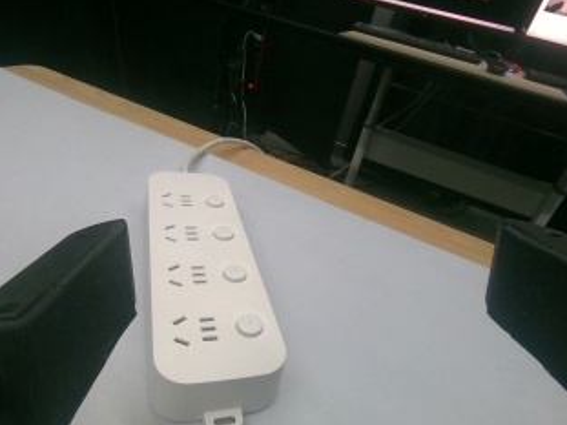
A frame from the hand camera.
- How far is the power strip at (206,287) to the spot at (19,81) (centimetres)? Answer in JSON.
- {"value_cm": 48.1}
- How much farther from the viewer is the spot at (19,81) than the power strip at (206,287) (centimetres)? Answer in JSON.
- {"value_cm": 28.9}
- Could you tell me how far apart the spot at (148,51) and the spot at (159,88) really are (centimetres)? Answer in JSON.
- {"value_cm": 20.8}
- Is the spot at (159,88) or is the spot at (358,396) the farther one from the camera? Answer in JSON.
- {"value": "spot at (159,88)"}
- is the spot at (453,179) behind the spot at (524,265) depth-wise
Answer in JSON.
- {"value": true}
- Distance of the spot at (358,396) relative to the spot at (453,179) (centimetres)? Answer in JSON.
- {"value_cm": 162.7}
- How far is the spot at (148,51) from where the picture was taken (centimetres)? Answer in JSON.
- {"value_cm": 194.0}
